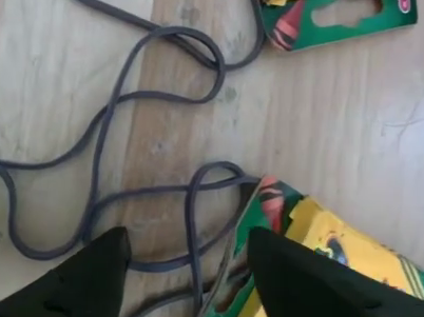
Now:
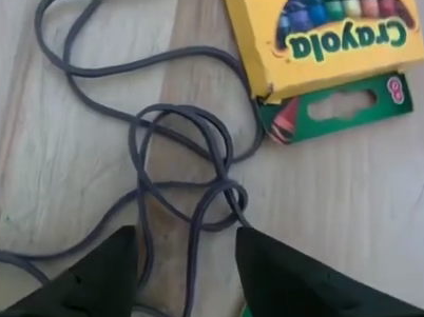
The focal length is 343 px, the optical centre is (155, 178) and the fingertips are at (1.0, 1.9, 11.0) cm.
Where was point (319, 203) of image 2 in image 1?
[314, 117]
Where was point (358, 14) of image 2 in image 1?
out of view
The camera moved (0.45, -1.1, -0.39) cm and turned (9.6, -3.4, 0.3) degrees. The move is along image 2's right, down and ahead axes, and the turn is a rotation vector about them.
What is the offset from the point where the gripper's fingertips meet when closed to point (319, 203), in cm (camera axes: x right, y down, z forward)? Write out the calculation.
Match in image 1: (314, 117)
Lens distortion: small
Corrected for the turn = (314, 117) rotated by (-9.6, 3.4, -0.3) degrees = (337, 173)
Parallax in y = 173 − 203 = -30 px
Pixels from centre = 173 − 178 = -5 px
Depth = (focal length × move down − pixels from centre × move ahead) ÷ parallax = (343 × (-1.1) − (-5) × (-0.39)) ÷ (-30) = (-377.3 − 1.95) ÷ (-30) = -379.25 ÷ (-30) = 12.6 cm
Right of the camera = (x − centre x) × depth ÷ focal length = (319 − 155) × 12.6 ÷ 343 = 6.0 cm
Down from the camera = (y − centre y) × depth ÷ focal length = (203 − 178) × 12.6 ÷ 343 = 0.9 cm
Offset = (right, down, depth) − fingertips = (6.0, 0.9, 12.6) − (1.0, 1.9, 11.0) = (5.0, -1.0, 1.6) cm
Between the fingers? no
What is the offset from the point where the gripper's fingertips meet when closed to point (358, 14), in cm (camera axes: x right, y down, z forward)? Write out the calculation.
Match in image 1: out of view, so can't triangulate
Estimated depth ≈ 11.8 cm
Right of the camera = (x − centre x) × depth ÷ focal length = (358 − 155) × 11.8 ÷ 343 = 7.0 cm
Down from the camera = (y − centre y) × depth ÷ focal length = (14 − 178) × 11.8 ÷ 343 = -5.6 cm
Offset = (right, down, depth) − fingertips = (7.0, -5.6, 11.8) − (1.0, 1.9, 11.0) = (6.0, -7.5, 0.8) cm
Between the fingers? no
